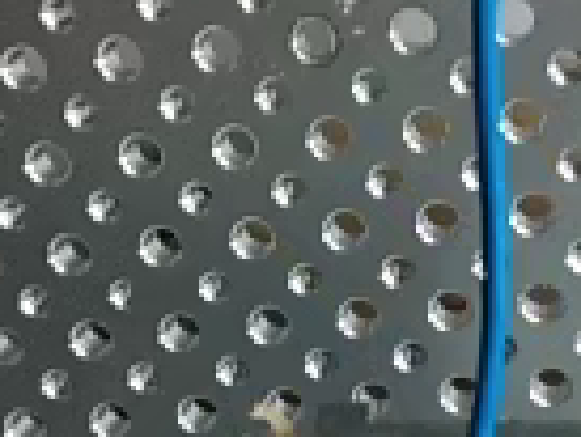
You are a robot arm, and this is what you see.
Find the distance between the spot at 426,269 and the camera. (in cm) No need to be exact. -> 27 centimeters
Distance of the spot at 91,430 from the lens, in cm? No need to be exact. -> 30 centimeters
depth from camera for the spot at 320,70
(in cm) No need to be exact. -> 26 centimeters
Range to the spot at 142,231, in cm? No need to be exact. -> 28 centimeters
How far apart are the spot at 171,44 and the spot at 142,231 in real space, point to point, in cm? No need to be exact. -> 4 centimeters
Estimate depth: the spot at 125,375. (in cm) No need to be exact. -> 29 centimeters
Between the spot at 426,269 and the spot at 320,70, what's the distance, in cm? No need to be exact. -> 5 centimeters
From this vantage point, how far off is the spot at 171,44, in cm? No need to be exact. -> 27 centimeters
